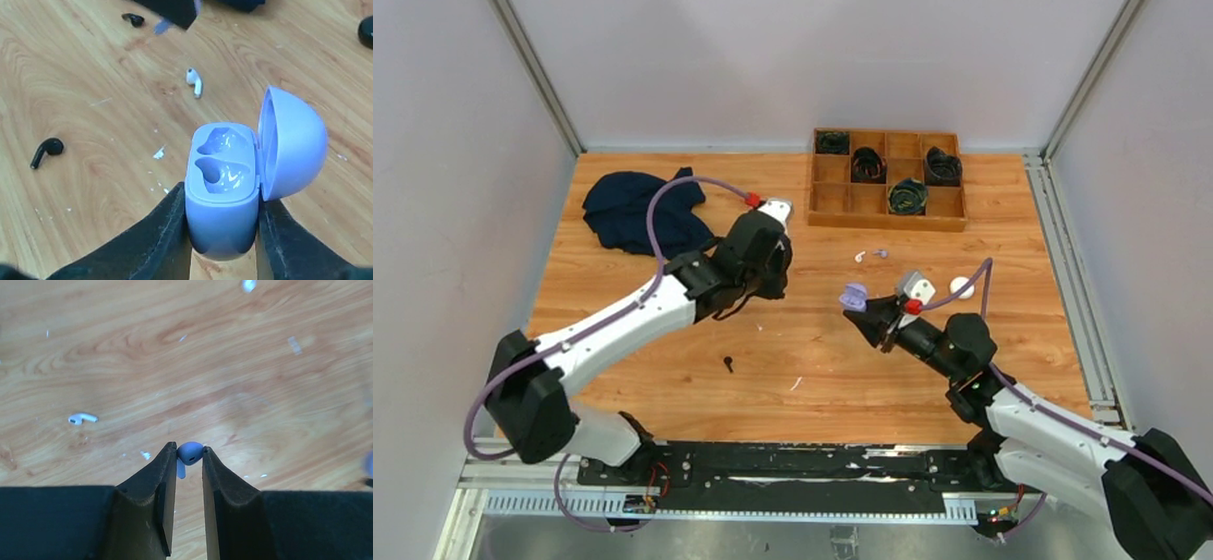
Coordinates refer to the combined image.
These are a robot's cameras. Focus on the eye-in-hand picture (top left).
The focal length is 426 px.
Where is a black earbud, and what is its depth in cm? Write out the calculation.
Location: (46, 148)
Endpoints: (32, 160), (61, 141)
Size in the image = √((61 - 32)² + (160 - 141)²) = 35 px
True size ≈ 2.8 cm
Depth = focal length × true size / size in the image = 426 × 2.8 / 35 = 34.1 cm
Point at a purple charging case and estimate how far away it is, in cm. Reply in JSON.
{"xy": [222, 192], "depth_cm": 11.5}
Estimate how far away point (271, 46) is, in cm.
47.3
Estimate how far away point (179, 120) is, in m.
0.40
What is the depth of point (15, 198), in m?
0.34
